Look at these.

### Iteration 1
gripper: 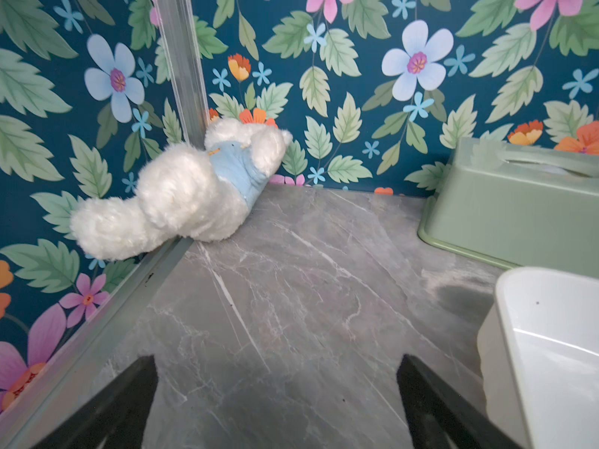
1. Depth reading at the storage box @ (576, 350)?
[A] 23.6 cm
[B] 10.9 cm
[A]

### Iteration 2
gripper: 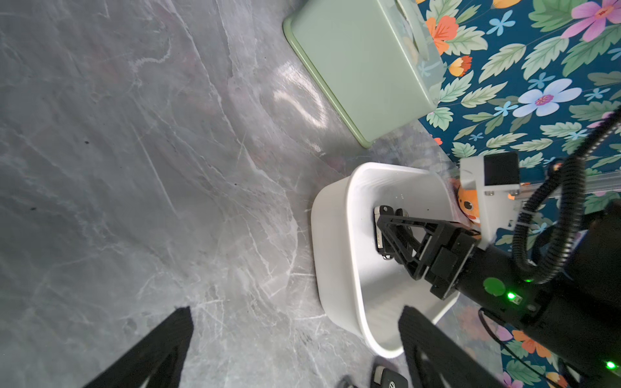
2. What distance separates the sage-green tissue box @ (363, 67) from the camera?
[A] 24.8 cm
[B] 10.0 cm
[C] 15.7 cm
[A]
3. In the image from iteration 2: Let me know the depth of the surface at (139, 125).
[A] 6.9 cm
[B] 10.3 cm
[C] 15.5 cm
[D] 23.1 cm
[C]
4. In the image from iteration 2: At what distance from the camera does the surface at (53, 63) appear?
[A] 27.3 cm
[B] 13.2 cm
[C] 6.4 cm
[B]

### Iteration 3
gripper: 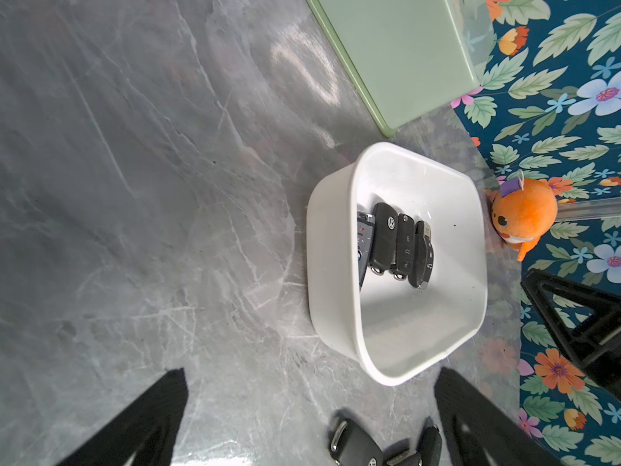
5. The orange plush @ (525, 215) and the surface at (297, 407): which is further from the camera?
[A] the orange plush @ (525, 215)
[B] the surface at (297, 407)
[A]
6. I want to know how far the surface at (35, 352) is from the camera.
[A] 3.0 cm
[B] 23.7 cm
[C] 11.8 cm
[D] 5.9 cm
[C]
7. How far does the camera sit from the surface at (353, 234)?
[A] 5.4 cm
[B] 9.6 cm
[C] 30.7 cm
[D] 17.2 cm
[D]

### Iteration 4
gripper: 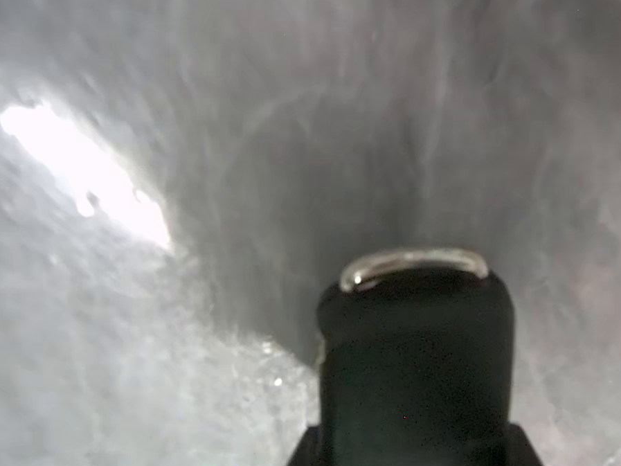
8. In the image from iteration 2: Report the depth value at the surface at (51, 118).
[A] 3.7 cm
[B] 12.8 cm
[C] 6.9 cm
[B]
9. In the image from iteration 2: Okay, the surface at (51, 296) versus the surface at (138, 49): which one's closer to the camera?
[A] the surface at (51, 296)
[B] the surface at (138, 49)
[A]
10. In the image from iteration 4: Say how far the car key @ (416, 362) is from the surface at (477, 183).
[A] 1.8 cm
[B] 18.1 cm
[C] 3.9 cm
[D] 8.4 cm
[C]
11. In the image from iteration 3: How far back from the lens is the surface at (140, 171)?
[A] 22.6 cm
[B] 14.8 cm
[B]
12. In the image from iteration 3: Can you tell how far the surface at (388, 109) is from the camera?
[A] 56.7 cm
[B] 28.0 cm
[B]
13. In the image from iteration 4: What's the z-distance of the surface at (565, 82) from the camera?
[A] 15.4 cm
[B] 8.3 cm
[B]
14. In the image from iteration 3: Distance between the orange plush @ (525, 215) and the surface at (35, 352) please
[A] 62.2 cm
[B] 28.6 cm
[A]
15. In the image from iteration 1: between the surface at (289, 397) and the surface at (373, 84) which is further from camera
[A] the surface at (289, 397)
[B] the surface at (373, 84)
[B]
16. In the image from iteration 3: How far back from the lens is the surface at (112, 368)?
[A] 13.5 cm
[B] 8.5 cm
[A]
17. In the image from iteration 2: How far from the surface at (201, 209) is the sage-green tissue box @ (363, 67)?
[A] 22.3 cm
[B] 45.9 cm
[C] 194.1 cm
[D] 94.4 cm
[A]
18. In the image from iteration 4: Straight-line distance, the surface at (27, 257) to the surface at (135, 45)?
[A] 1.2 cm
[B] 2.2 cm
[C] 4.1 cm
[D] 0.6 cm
[C]
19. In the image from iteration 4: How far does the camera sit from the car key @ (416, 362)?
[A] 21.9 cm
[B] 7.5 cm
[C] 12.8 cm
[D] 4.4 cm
[B]
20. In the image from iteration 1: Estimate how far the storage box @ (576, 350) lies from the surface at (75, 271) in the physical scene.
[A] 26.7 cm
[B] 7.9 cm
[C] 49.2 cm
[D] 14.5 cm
[C]
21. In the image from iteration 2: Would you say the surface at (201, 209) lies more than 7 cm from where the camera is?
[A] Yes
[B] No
[A]
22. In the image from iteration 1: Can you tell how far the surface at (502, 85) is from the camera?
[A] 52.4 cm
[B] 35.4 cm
[B]
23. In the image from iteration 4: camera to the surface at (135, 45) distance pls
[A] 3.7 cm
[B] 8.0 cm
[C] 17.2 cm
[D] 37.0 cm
[B]
